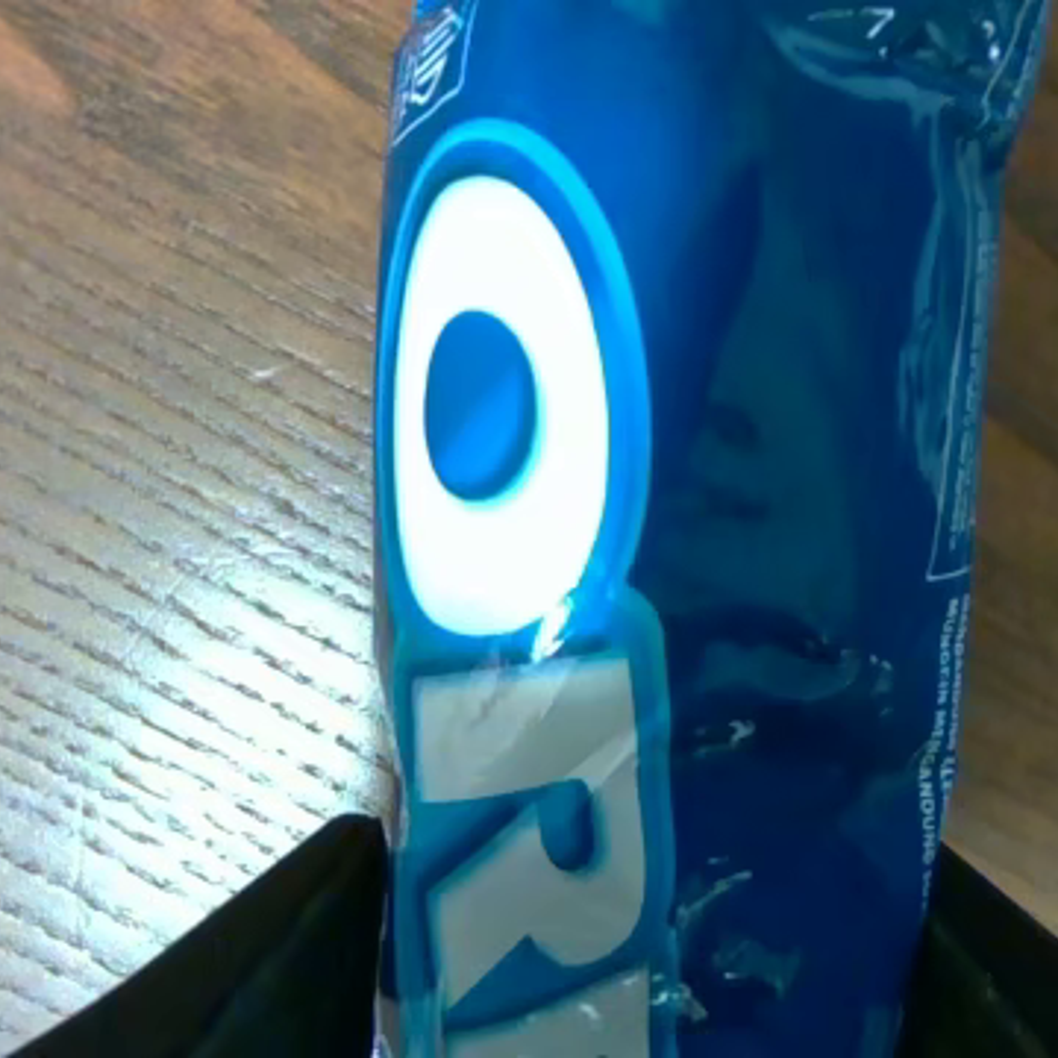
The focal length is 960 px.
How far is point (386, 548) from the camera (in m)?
0.07
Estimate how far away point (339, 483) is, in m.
0.10
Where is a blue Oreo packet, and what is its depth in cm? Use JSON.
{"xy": [700, 171], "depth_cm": 5.6}
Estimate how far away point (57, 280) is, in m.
0.09
